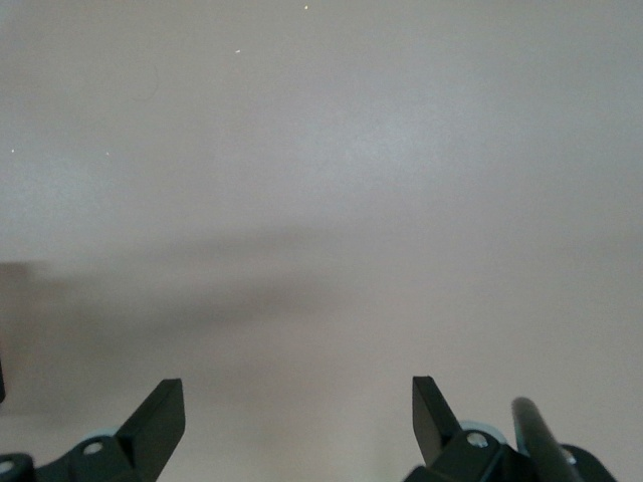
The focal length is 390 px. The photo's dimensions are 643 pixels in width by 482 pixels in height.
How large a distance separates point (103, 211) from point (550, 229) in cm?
66.5

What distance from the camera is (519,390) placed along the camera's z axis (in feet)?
2.032

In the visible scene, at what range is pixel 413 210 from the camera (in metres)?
0.573

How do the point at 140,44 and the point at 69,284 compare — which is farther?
the point at 69,284

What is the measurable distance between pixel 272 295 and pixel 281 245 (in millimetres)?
79

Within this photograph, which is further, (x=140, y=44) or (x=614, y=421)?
(x=614, y=421)

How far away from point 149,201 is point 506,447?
56.7 centimetres

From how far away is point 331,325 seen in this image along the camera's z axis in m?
0.601

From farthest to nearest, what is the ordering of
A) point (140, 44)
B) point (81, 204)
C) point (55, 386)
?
point (55, 386) > point (81, 204) > point (140, 44)

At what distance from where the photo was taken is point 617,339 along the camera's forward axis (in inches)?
23.90

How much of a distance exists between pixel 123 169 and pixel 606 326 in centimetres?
77.4

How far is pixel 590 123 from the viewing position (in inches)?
21.82

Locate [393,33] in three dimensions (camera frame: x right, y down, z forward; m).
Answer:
(0.096, -0.289, 0.534)

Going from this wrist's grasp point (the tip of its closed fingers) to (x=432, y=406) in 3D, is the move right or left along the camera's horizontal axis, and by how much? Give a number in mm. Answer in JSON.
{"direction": "right", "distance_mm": 46}

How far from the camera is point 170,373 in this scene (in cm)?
61.1

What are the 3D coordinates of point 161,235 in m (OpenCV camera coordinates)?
(-0.242, -0.011, 0.577)

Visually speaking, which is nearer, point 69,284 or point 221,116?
point 221,116

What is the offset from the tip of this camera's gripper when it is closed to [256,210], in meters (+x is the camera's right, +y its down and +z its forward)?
(-0.088, -0.107, 0.408)

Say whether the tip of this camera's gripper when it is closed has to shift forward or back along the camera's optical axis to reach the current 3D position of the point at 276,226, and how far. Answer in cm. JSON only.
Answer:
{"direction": "forward", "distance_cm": 41.2}

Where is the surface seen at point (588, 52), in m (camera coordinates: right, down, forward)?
(0.370, -0.266, 0.539)

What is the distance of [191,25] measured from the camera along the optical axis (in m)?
0.531

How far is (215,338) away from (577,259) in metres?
0.567

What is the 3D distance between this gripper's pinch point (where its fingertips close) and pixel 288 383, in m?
0.482

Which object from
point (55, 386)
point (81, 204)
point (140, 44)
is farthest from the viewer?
point (55, 386)

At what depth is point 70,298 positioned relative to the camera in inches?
23.30

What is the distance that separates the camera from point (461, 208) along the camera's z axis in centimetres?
57.3

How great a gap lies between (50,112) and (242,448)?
58.7 cm
